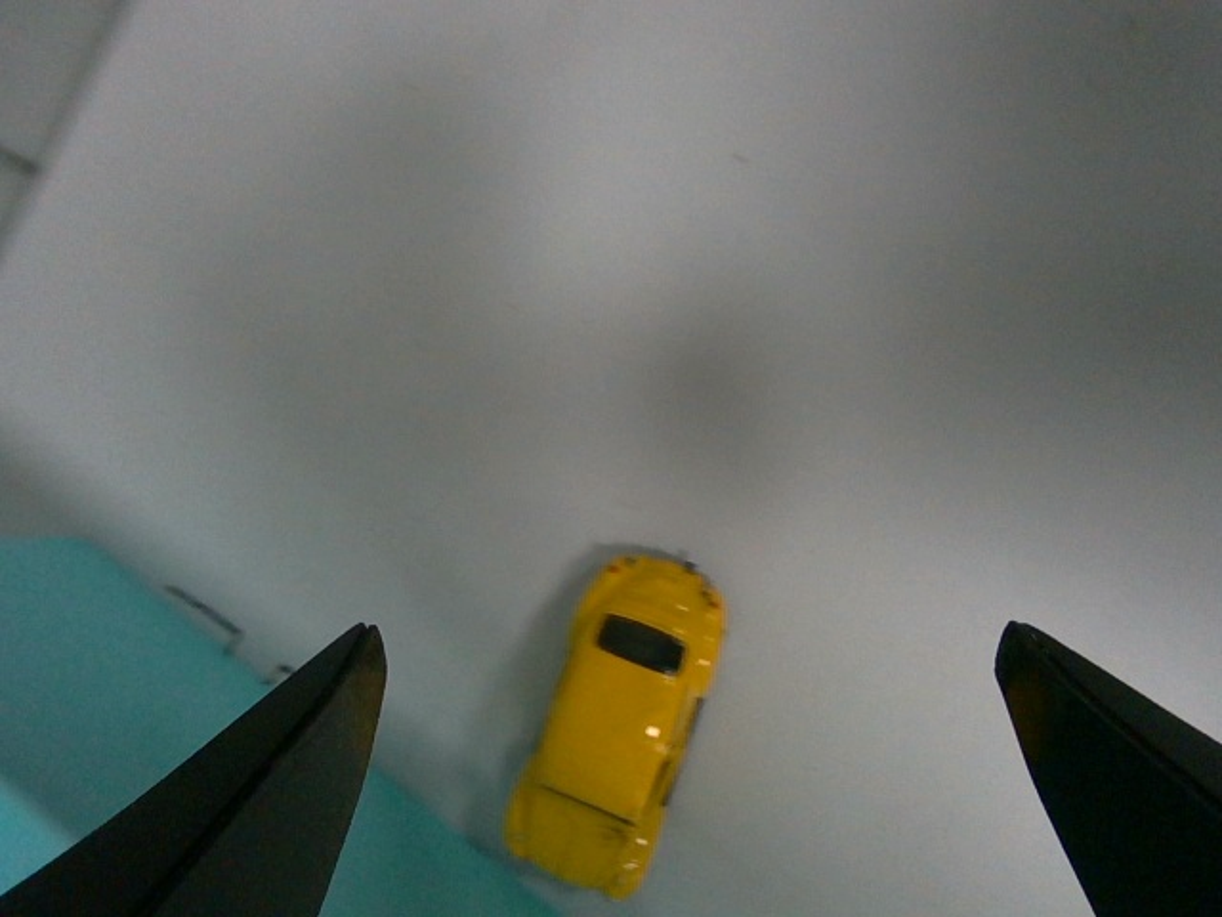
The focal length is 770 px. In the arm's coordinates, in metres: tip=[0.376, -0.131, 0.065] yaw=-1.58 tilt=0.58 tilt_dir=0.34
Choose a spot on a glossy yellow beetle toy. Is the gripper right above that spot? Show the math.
Glossy yellow beetle toy: pixel (623, 746)
Spot straight below the gripper: (732, 547)
Error right in the picture ≈ -0.026 m
Error up in the picture ≈ -0.051 m
Picture right, in the arm's axes = (cos(yaw), sin(yaw)) = (cos(-1.58), sin(-1.58)) = (-0.009, -1.000)
Picture up, in the arm's axes = (-sin(yaw), cos(yaw)) = (1.000, -0.009)
Move = error right * picture right + error up * picture up = -0.026 * (-0.009, -1.000) + (-0.051) * (1.000, -0.009) = (-0.051, 0.026) m
New position = tip + move = (0.376, -0.131) + (-0.051, 0.026) = (0.325, -0.105) m
Distance to move = sqrt((-0.051)^2 + 0.026^2) = 0.057 m
Lined up (within 0.02 m)? 0.057 >= 0.02, so no
